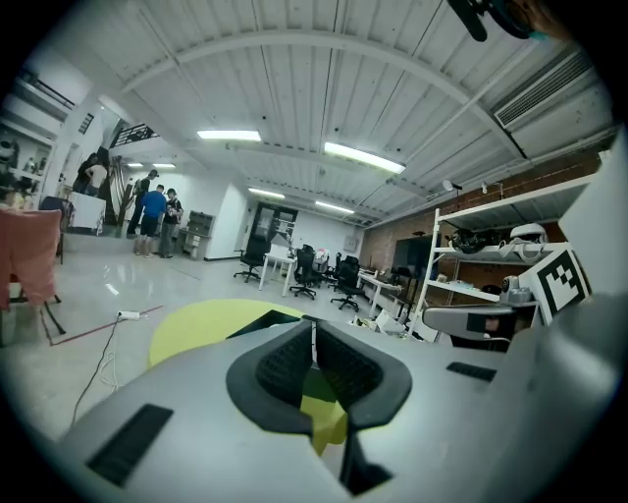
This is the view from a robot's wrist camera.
<question>How far does the table @ (197, 329) lie from the point of view of this shot?</question>
<answer>0.38 m</answer>
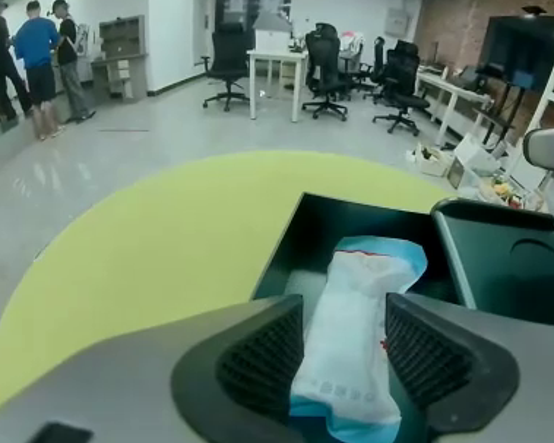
<question>How far does the box @ (322, 236) lie from the point of view of this shot?</question>
<answer>0.24 m</answer>
